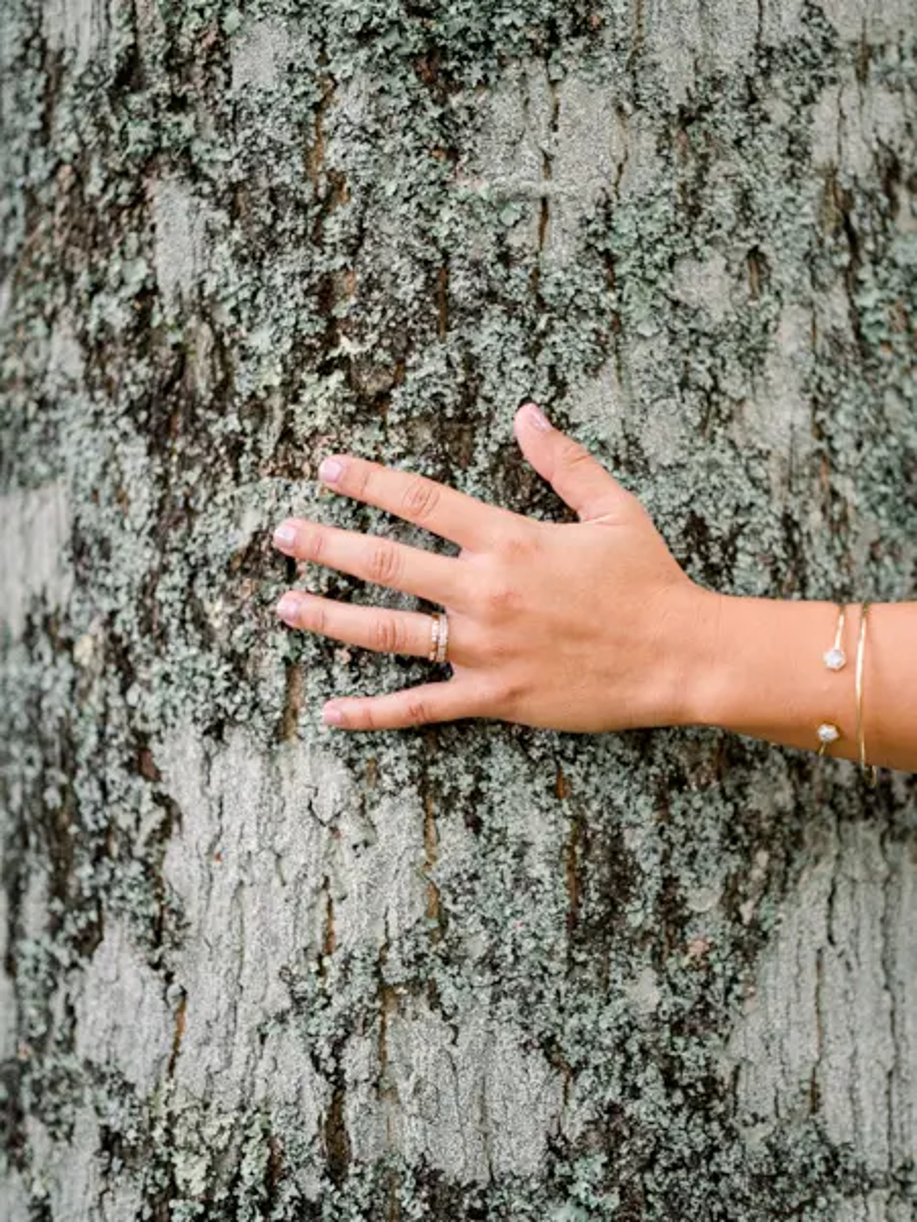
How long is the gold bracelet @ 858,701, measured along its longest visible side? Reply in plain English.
The overall length of the gold bracelet @ 858,701 works out to 69 millimeters.
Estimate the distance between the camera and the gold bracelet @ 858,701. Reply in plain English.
The gold bracelet @ 858,701 appears at a camera distance of 555 millimeters.
